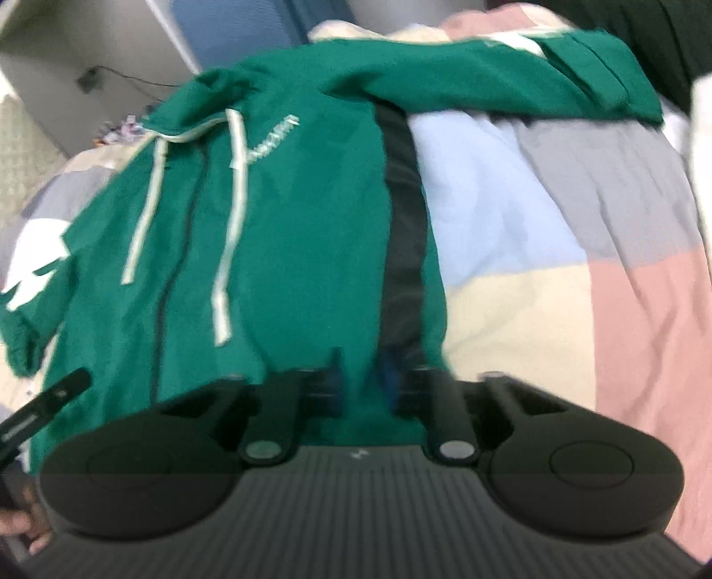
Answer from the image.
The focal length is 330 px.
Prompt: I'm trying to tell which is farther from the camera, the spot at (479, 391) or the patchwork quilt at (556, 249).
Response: patchwork quilt at (556, 249)

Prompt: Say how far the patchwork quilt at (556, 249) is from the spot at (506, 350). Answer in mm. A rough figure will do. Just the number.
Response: 74

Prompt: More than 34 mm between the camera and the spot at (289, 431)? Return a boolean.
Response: true

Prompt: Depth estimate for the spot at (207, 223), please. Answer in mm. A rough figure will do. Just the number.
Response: 332

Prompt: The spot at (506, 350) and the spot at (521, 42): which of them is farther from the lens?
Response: spot at (521, 42)

